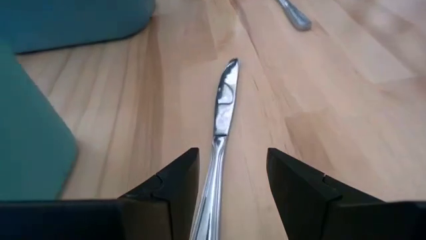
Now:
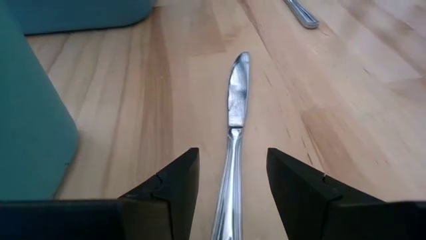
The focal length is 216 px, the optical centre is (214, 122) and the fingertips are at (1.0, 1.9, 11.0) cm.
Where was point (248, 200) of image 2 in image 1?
[226, 204]
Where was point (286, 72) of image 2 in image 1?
[274, 76]
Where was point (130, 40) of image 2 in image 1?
[127, 51]
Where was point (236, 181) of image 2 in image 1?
[217, 186]
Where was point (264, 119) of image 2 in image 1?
[249, 124]
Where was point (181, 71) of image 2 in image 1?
[173, 79]
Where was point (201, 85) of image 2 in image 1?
[191, 92]
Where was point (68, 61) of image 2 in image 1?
[72, 75]
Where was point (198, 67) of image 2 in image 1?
[189, 75]
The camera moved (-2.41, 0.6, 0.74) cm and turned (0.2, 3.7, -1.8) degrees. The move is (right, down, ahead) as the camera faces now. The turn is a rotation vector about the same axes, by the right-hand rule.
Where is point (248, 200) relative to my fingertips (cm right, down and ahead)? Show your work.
Same point in image 1: (226, 204)
Lens distortion: small
Corrected for the turn = (226, 204) rotated by (-0.2, -3.7, 1.8) degrees = (209, 205)
Shift in x = 209 − 248 = -39 px
Pixels from centre = 209 − 214 = -5 px
Depth = (focal length × move right − pixels from centre × move ahead) ÷ shift = (216 × (-2.41) − (-5) × 0.74) ÷ (-39) = (-520.56 − (-3.7)) ÷ (-39) = -516.86 ÷ (-39) = 13.3 cm
Right of the camera = (x − centre x) × depth ÷ focal length = (248 − 214) × 13.3 ÷ 216 = 2.1 cm
Down from the camera = (y − centre y) × depth ÷ focal length = (200 − 122) × 13.3 ÷ 216 = 4.8 cm
Offset = (right, down, depth) − fingertips = (2.1, 4.8, 13.3) − (1.0, 1.9, 11.0) = (1.1, 2.9, 2.3) cm
Is that point where the fingertips would close? no
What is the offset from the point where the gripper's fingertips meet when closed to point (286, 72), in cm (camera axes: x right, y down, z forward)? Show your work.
Same point in image 1: (274, 76)
Lens distortion: small
Corrected for the turn = (274, 76) rotated by (-0.2, -3.7, 1.8) degrees = (261, 79)
Shift in x = 261 − 286 = -25 px
Pixels from centre = 261 − 214 = 47 px
Depth = (focal length × move right − pixels from centre × move ahead) ÷ shift = (216 × (-2.41) − 47 × 0.74) ÷ (-25) = (-520.56 − 34.78) ÷ (-25) = -555.34 ÷ (-25) = 22.2 cm
Right of the camera = (x − centre x) × depth ÷ focal length = (286 − 214) × 22.2 ÷ 216 = 7.4 cm
Down from the camera = (y − centre y) × depth ÷ focal length = (72 − 122) × 22.2 ÷ 216 = -5.1 cm
Offset = (right, down, depth) − fingertips = (7.4, -5.1, 22.2) − (1.0, 1.9, 11.0) = (6.4, -7.0, 11.2) cm
Is that point where the fingertips would close? no
